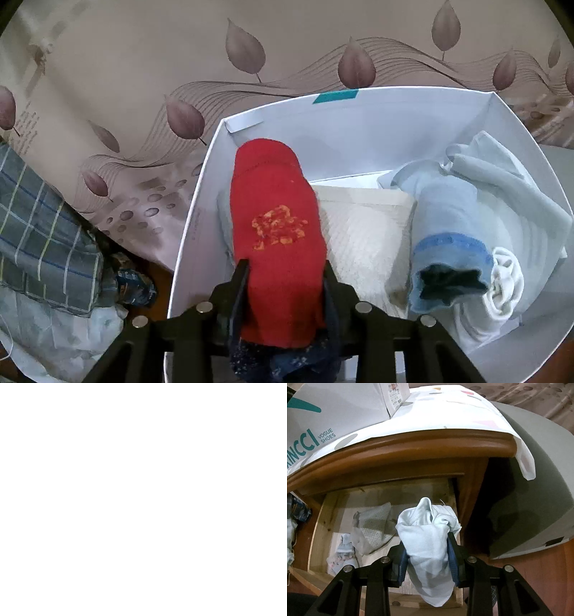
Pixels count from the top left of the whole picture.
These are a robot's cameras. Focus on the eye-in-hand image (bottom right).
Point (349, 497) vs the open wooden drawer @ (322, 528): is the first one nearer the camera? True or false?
false

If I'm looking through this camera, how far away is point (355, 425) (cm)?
11.5 cm.

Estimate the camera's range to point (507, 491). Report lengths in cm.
Roughly 25.9 cm.

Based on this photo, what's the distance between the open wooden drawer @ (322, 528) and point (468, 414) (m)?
~0.397 m

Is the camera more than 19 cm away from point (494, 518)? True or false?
true

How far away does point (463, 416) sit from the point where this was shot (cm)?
Approximately 10.1 cm.

